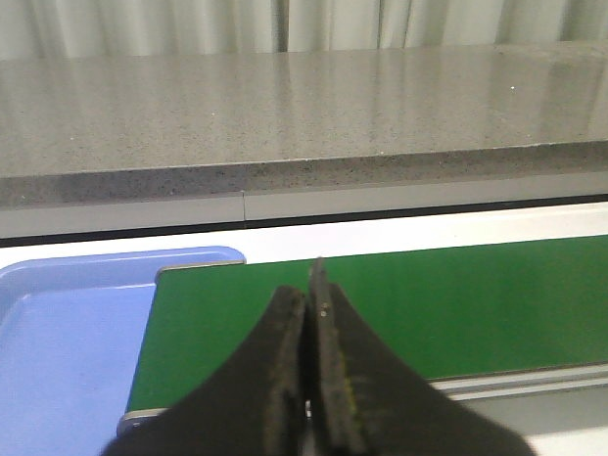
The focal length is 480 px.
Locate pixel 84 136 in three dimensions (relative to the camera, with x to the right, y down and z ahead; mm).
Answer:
(-299, -125, 656)

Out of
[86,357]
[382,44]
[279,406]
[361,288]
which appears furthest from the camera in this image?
[382,44]

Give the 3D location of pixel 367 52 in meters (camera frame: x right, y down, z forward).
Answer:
(0.149, -0.413, 1.112)

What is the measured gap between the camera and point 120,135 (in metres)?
0.658

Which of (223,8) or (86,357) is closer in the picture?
(86,357)

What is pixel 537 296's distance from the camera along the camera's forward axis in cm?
39.6

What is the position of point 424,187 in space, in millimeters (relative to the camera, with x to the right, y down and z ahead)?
(157, -53, 625)

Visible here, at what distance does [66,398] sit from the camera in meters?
0.404

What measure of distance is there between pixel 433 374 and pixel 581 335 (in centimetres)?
12.2

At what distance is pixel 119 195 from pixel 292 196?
20.9cm

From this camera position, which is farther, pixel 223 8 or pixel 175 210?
pixel 223 8

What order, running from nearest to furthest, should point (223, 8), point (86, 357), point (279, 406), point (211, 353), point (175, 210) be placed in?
point (279, 406)
point (211, 353)
point (86, 357)
point (175, 210)
point (223, 8)

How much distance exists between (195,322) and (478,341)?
0.701 ft

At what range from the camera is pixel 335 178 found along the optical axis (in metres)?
0.600

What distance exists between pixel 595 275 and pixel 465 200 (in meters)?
0.245

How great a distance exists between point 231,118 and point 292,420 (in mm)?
675

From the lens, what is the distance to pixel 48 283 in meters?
0.516

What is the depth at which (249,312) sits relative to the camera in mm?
389

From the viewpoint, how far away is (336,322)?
0.307ft

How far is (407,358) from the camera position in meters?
0.344

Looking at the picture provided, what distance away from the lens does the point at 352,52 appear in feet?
3.664

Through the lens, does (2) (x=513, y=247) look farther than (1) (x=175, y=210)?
No

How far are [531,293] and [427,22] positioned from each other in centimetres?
92.2
